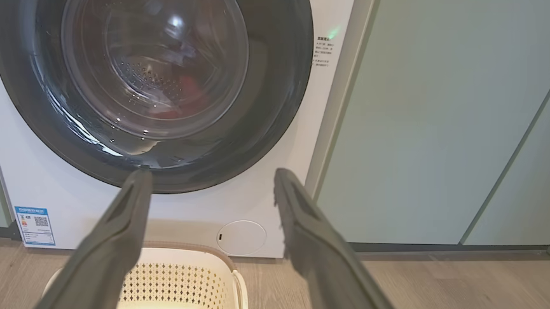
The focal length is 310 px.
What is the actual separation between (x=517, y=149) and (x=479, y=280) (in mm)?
368

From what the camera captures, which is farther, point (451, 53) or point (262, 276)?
point (262, 276)

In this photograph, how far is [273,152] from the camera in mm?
605

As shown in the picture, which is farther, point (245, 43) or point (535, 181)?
point (535, 181)

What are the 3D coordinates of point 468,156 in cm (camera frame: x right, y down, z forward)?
(39.8, 0.2, 71.7)

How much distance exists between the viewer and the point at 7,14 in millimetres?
373

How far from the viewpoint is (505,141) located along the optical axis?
2.357 ft

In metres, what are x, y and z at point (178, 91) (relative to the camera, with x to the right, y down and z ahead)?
(-0.168, -0.112, 0.527)

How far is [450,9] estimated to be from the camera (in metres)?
0.54

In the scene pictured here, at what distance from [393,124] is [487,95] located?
185 mm

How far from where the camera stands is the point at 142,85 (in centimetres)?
51.6

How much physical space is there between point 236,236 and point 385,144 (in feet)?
1.20

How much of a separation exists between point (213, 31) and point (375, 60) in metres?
0.28

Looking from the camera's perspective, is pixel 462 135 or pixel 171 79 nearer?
pixel 171 79

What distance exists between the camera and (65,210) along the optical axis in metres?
0.59

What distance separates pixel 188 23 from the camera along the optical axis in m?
0.47

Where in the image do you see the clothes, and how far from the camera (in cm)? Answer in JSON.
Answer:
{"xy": [193, 91], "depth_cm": 52.8}

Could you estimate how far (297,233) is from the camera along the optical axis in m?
0.08
